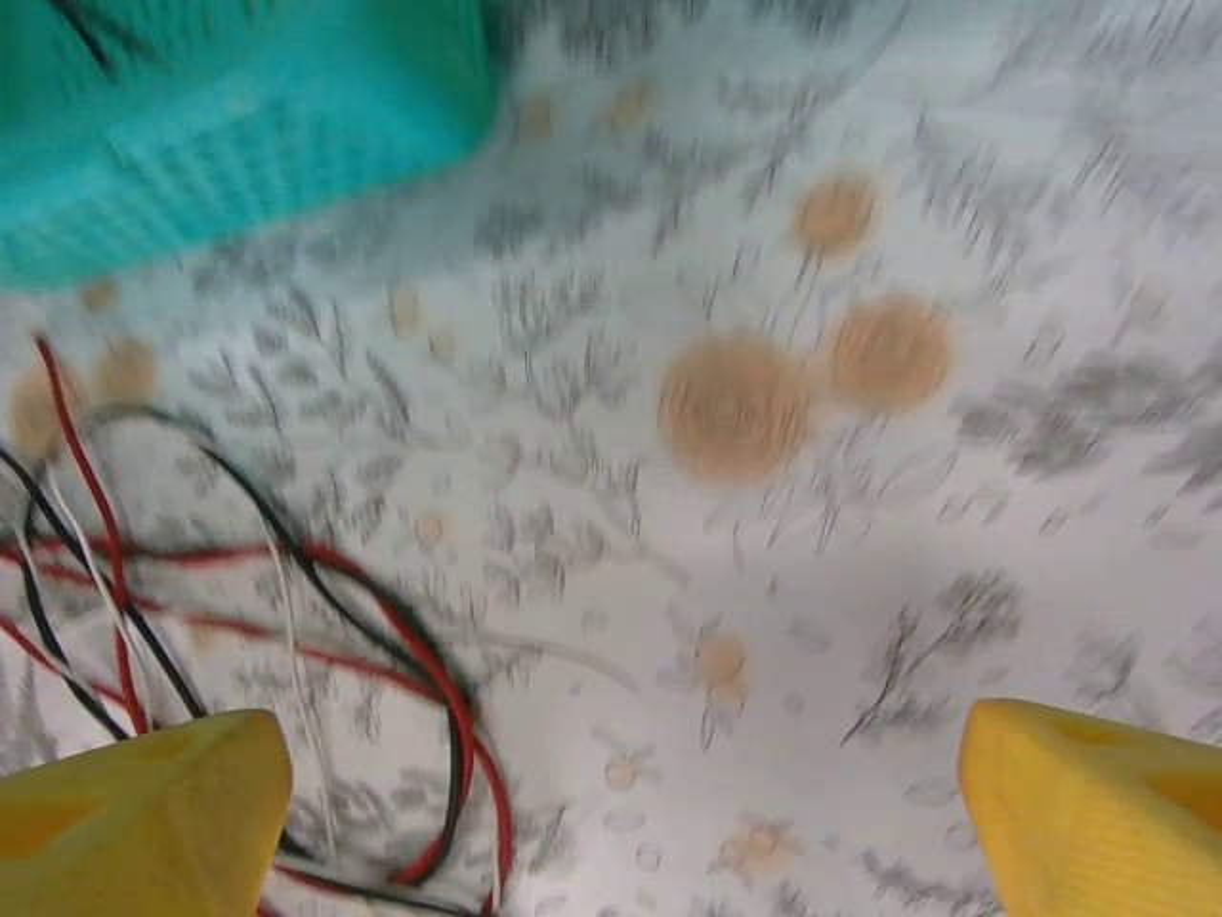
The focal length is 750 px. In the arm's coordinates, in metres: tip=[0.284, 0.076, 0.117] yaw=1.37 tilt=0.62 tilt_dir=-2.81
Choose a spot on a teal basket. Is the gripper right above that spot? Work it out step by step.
Teal basket: pixel (252, 113)
Going straight down, the gripper lands at: (759, 627)
Gap right in the picture ≈ -0.068 m
Gap up in the picture ≈ 0.098 m
Picture right, in the arm's axes = (cos(yaw), sin(yaw)) = (cos(1.37), sin(1.37)) = (0.199, 0.980)
Picture up, in the arm's axes = (-sin(yaw), cos(yaw)) = (-0.980, 0.199)
Move = gap right · picture right + gap up · picture up = -0.068 · (0.199, 0.980) + 0.098 · (-0.980, 0.199) = (-0.110, -0.047) m
Target = tip + move = (0.284, 0.076) + (-0.110, -0.047) = (0.174, 0.029) m
Distance to move = √((-0.110)² + (-0.047)²) = 0.120 m
Lined up (within 0.02 m)? 0.120 ≥ 0.02, so no
